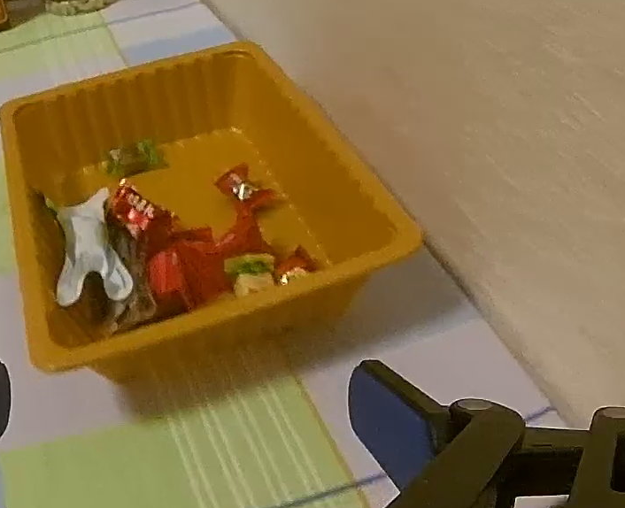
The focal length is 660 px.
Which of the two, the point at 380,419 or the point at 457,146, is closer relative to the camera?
the point at 380,419

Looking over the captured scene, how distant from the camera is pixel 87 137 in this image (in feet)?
1.635

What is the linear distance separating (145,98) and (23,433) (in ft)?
0.928

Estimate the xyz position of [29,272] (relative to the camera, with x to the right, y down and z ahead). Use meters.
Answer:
(-0.155, 0.011, 0.342)

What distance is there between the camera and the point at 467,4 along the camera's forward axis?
1.080ft

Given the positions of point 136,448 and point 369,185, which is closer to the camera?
point 136,448

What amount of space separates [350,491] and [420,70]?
24.6 cm

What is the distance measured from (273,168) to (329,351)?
0.560 ft

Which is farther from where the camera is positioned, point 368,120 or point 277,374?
point 368,120

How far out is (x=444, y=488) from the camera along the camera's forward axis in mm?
77

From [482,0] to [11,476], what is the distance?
1.163ft

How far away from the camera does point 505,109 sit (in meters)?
0.333

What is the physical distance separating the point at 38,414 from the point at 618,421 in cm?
33.6

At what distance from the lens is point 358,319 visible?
0.406m

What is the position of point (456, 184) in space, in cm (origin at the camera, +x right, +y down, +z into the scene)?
(8.9, -4.1, 40.0)

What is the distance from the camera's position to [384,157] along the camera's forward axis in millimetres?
475

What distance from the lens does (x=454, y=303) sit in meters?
0.415

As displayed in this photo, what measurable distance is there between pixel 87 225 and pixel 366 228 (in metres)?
0.169

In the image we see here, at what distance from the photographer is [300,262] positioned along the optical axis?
0.411 metres

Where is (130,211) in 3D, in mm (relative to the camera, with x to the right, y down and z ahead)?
(-112, -26, 400)

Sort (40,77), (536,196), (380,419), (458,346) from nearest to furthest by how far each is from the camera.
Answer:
(380,419)
(536,196)
(458,346)
(40,77)

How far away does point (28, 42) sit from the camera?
0.677 metres

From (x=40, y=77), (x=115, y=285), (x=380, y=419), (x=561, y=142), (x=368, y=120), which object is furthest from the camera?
(x=40, y=77)
